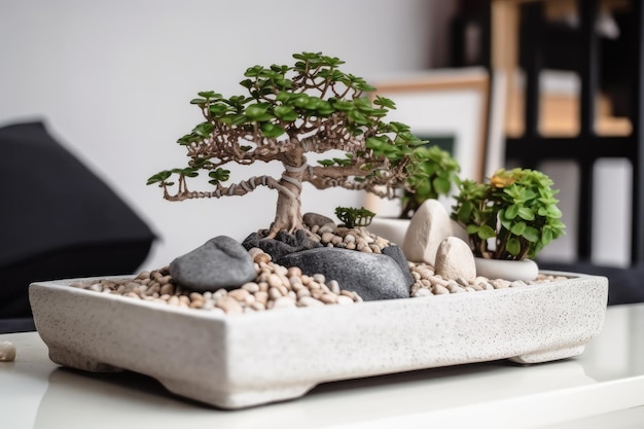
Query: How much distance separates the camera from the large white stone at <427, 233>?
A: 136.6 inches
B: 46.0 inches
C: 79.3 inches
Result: B
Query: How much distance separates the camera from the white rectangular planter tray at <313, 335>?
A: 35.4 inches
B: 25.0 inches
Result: A
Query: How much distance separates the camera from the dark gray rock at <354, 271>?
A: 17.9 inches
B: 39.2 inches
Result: B
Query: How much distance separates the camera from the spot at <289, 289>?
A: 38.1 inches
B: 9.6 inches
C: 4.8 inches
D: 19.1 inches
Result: A
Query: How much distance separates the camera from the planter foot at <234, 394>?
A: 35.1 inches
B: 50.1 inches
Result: A
